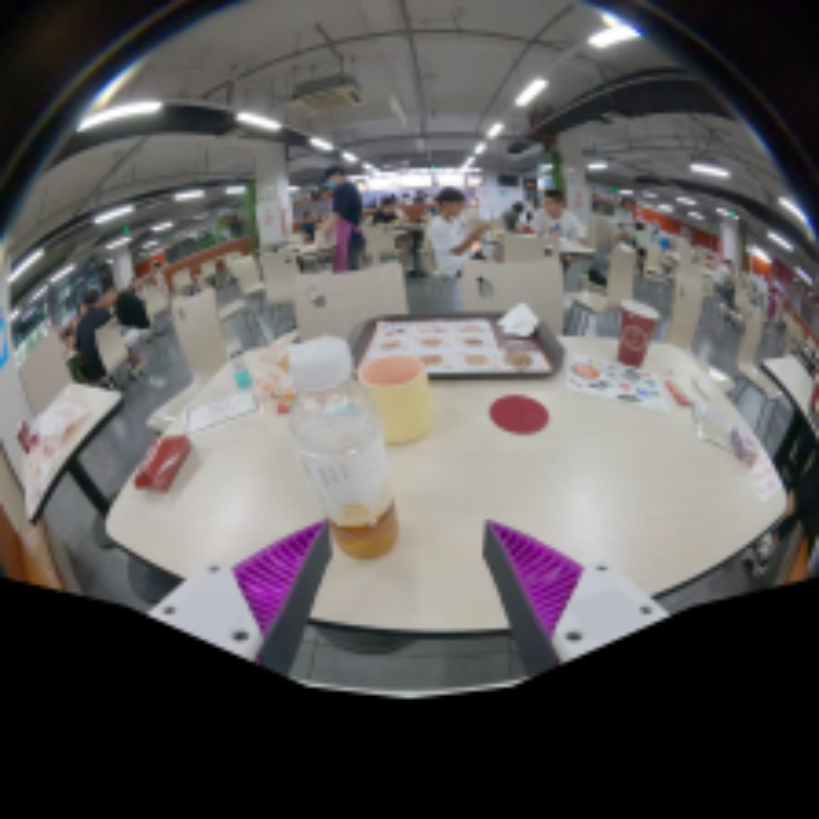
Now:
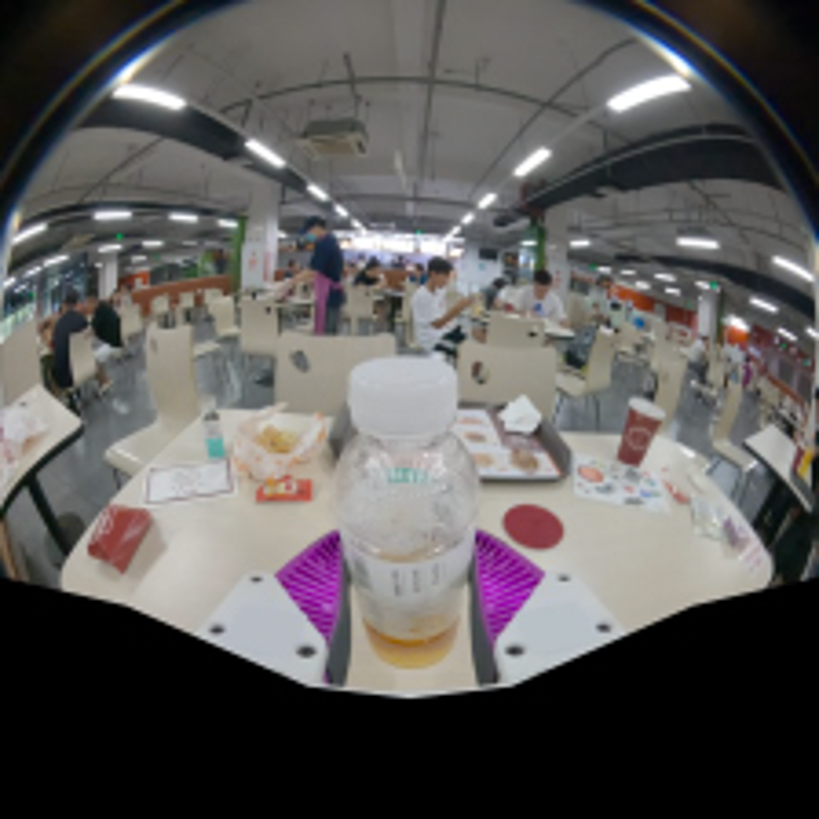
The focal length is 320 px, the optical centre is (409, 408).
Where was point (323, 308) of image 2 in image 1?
[345, 250]
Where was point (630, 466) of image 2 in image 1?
[630, 367]
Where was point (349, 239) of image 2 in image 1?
[363, 182]
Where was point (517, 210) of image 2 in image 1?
[528, 137]
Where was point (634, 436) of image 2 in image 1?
[630, 336]
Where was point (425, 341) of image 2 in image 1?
[448, 268]
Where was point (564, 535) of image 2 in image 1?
[549, 422]
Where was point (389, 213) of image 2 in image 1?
[400, 153]
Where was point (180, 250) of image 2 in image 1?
[193, 225]
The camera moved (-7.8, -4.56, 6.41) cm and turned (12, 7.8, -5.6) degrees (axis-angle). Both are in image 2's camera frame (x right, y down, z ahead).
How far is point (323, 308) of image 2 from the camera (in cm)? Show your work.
Match in image 1: (345, 250)
Lens distortion: too large to triangulate
Depth ≈ 282.3 cm
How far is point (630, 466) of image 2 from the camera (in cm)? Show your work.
Match in image 1: (630, 367)
Lens distortion: too large to triangulate
Depth ≈ 54.2 cm
